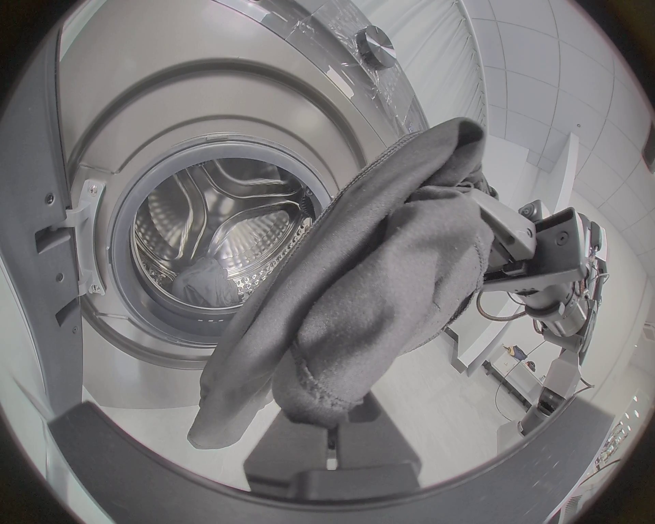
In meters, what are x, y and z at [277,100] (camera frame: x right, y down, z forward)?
(-0.049, -0.157, 0.132)

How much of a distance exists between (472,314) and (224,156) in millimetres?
2770

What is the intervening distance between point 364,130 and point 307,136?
76 mm

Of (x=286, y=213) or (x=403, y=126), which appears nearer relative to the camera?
(x=403, y=126)

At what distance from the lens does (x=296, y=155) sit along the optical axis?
0.177 meters

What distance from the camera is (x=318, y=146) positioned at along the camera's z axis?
0.185 metres

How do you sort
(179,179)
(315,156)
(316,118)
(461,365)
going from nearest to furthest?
(316,118) → (315,156) → (179,179) → (461,365)

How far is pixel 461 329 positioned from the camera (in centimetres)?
196.5

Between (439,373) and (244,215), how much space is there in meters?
1.642

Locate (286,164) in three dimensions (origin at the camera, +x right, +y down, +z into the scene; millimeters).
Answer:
(-44, -105, 173)

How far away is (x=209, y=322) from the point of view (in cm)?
29.0

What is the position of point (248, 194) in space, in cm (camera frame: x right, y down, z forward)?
(-20.5, -17.6, 42.6)

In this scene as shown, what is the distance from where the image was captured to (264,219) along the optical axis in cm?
50.2

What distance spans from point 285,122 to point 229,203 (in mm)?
326

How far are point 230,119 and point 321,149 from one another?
106 millimetres

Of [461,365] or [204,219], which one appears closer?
[204,219]

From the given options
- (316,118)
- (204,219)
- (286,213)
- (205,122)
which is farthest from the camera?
(286,213)

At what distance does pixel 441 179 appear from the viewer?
0.077m

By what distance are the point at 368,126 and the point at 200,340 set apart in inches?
15.84

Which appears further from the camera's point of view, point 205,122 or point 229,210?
point 229,210

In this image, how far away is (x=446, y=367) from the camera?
124.2cm

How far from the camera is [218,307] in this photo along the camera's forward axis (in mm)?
316

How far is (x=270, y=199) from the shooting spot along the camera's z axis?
1.569ft
